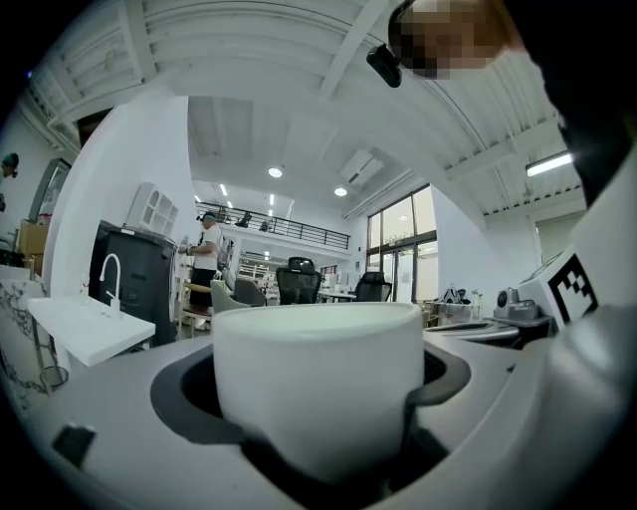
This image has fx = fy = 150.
quick check: the spot at pixel (389, 172) or the spot at pixel (358, 213) closer to cam?
The spot at pixel (389, 172).
Tell me the distance from the viewpoint to the spot at pixel (193, 217).
3.3m.
How far from the camera would you say the spot at pixel (401, 176) is?
4.2m.
